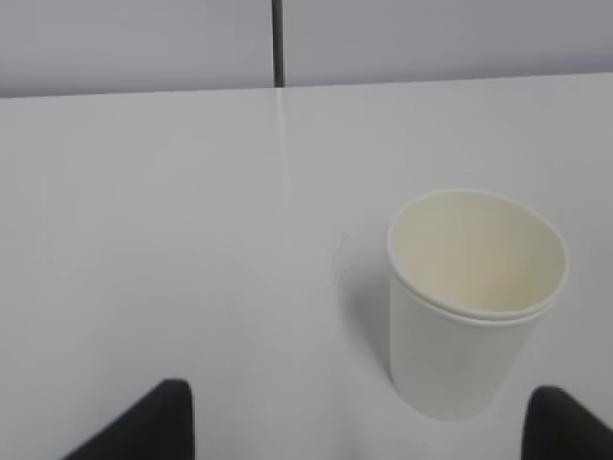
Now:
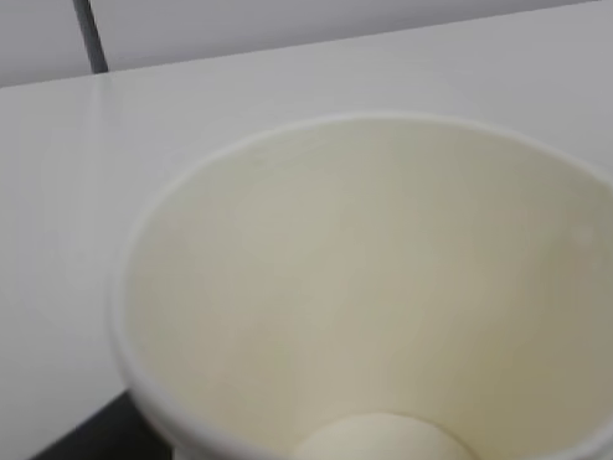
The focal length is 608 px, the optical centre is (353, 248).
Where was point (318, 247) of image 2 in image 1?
[443, 239]
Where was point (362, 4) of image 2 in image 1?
[466, 55]
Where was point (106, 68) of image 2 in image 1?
[284, 82]
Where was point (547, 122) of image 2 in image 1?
[578, 168]
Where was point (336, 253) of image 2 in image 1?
[450, 242]
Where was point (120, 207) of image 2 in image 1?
[310, 188]
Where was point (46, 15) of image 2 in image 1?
[259, 45]
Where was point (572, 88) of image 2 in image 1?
[601, 145]
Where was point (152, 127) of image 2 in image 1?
[322, 134]
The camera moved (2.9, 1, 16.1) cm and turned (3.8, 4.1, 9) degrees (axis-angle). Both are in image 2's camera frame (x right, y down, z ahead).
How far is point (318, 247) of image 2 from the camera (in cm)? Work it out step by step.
Match in image 1: (443, 239)
Lens distortion: small
With the camera's turn undone = (443, 239) rotated by (-3.8, -4.1, -9) degrees = (400, 269)
Disparity in x = 400 - 318 = 82 px
Pixels from centre = 400 - 353 = 47 px
Depth = (focal length · move right - pixels from centre · move ahead) / disparity = (608 · 2.9 - 47 · 16.1) / 82 = (1763.2 - 756.7) / 82 = 1006.5 / 82 = 12.3 cm
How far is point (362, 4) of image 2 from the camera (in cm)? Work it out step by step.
Match in image 1: (466, 55)
Lens distortion: small
With the camera's turn undone = (466, 55) rotated by (-3.8, -4.1, -9) degrees = (392, 88)
Disparity in y = 88 - 4 = 84 px
Pixels from centre = 88 - 248 = -160 px
Depth = (focal length · move down - pixels from centre · move ahead) / disparity = (608 · 1 - (-160) · 16.1) / 84 = (608 - (-2576)) / 84 = 3184 / 84 = 37.9 cm
